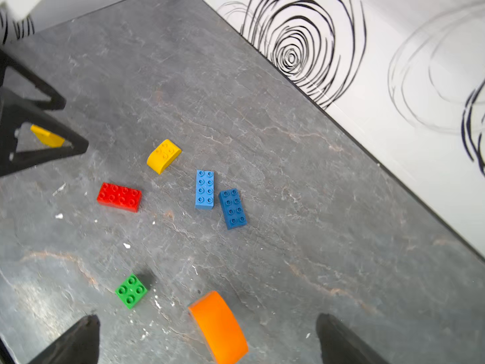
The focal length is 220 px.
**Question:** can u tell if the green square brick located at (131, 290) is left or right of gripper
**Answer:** Left, I think.

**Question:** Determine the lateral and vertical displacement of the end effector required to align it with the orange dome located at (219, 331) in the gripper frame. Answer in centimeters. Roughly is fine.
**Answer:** The sideways and vertical offset from the gripper's axis to the orange dome located at (219, 331) is 1 centimeter to the right and 11 centimeters down.

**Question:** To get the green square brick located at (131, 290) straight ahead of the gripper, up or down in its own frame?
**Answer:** In gripper coordinates, the vertical direction toward the green square brick located at (131, 290) is down.

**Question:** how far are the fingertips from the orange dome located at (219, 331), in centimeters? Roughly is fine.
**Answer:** The fingertips are 13 centimeters from the orange dome located at (219, 331).

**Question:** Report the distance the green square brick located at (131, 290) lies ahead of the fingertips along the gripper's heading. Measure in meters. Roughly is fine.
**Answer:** Around 0.16 meters to go.

